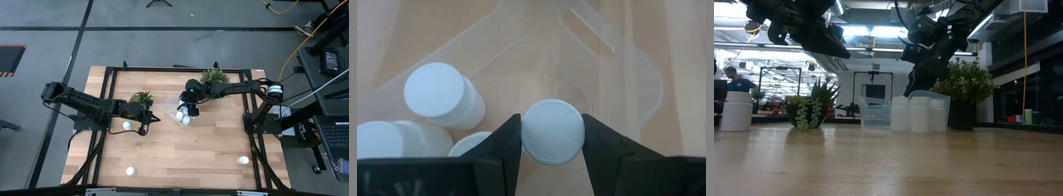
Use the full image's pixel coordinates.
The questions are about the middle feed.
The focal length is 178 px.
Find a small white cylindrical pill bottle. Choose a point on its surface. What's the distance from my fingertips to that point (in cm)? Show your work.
Where the fingertips would meet: at (548, 128), depth ~ 10.9 cm
Small white cylindrical pill bottle: at (552, 131), depth ~ 9.7 cm
Forward = object depth - fingertip depth = 9.7 - 10.9 = -1.2 cm
Right of the fingertips ~ 0.1 cm
Down from the fingertips ~ 0.0 cm
Distance = sqrt(forward**2 + right**2 + down**2) = sqrt((-1.2)**2 + 0.1**2 + 0.0**2) = 1.2 cm
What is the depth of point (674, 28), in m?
0.232
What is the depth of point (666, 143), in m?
0.190
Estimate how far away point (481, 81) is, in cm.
18.9
